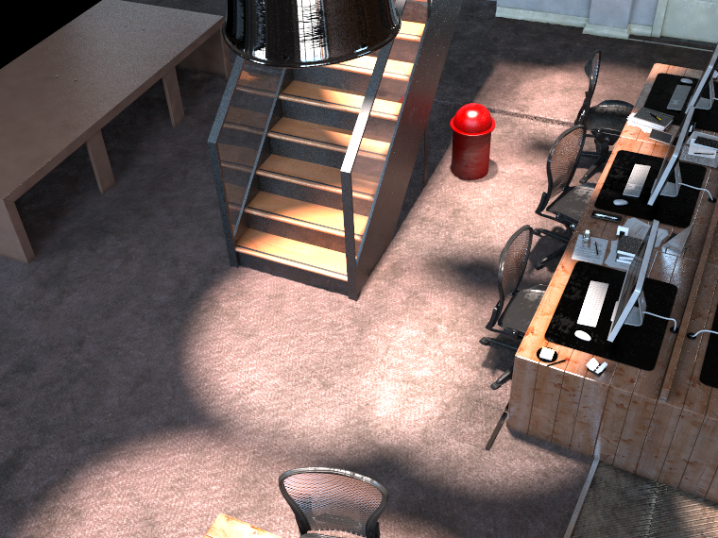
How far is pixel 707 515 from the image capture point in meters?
5.33

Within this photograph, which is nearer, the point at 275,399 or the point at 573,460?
the point at 573,460

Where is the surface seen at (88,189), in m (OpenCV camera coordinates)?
(-2.69, -0.79, 8.20)

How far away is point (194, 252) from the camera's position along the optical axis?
7.40 meters

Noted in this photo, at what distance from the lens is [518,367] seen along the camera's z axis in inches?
214

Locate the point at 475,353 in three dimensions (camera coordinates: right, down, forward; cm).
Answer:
(88, 64, 639)

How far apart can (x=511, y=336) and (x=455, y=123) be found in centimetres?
260

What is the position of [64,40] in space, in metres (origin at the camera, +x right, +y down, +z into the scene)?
(-3.23, -2.52, 9.06)

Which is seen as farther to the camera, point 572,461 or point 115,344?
point 115,344

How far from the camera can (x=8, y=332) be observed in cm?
672

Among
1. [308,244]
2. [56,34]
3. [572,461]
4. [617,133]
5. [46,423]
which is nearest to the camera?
[572,461]

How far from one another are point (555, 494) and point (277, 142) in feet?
12.0

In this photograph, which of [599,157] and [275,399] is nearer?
[275,399]

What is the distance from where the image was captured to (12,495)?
5.57 m

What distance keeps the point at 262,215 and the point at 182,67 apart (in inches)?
148

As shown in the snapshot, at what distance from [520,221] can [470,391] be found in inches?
80.4

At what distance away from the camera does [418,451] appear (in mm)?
5739

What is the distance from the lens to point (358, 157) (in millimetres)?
6191

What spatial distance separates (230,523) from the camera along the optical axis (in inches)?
179

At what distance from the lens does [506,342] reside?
634 centimetres

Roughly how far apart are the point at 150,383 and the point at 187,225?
6.32 ft

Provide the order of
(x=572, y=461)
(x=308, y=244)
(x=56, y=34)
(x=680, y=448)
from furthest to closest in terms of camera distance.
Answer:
(x=56, y=34)
(x=308, y=244)
(x=572, y=461)
(x=680, y=448)

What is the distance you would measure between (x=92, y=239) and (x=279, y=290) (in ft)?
6.37
